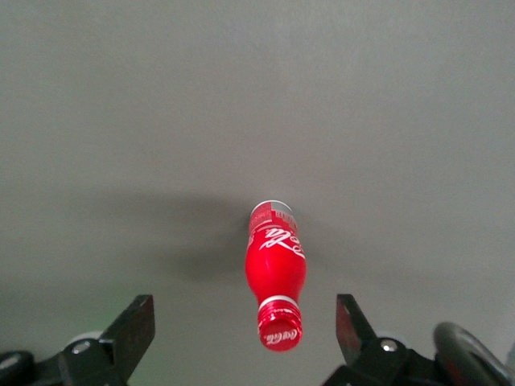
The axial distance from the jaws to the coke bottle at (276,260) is 0.07 metres.
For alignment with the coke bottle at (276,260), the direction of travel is right.
